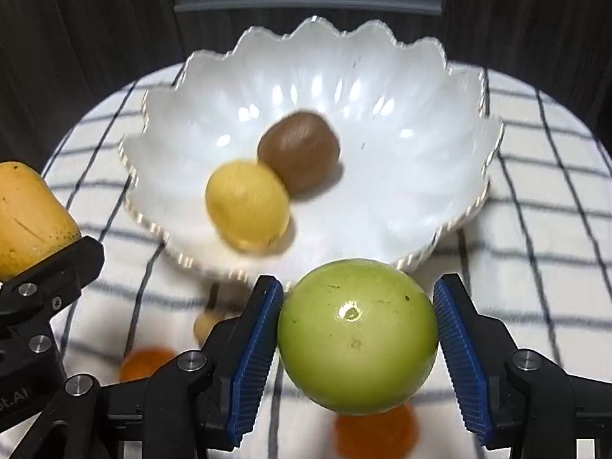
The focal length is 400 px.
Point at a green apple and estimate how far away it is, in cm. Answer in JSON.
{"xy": [356, 331], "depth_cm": 9.3}
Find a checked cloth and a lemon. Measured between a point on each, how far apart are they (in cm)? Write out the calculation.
Checked cloth: at (546, 258), depth: about 27.6 cm
Lemon: at (245, 197), depth: about 24.5 cm
Gap across the image: about 22.0 cm
Depth gap = 27.6 - 24.5 = 3.1 cm
Distance = sqrt(gap across the image^2 + depth gap^2) = sqrt(22.0^2 + 3.1^2) = 22.2 cm
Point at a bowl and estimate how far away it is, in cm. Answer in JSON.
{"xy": [410, 123], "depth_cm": 35.6}
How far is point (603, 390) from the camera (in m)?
0.064
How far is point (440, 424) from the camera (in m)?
0.199
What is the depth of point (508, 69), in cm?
81.1
